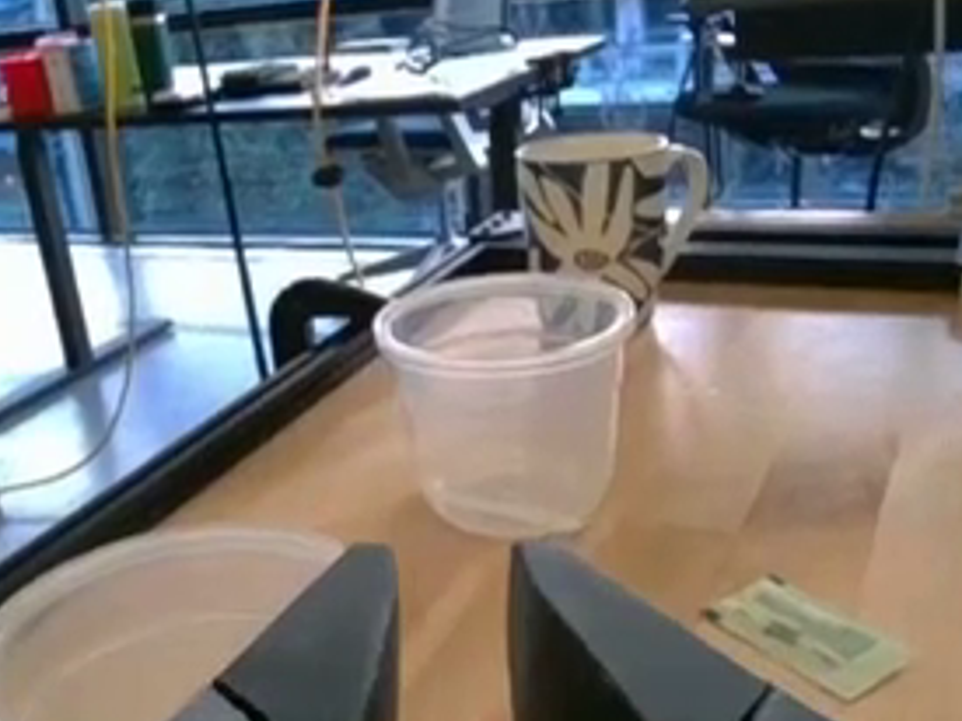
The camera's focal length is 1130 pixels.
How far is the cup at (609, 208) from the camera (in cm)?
65.8
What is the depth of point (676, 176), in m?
0.644
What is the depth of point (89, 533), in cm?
49.2
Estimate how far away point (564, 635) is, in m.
0.083
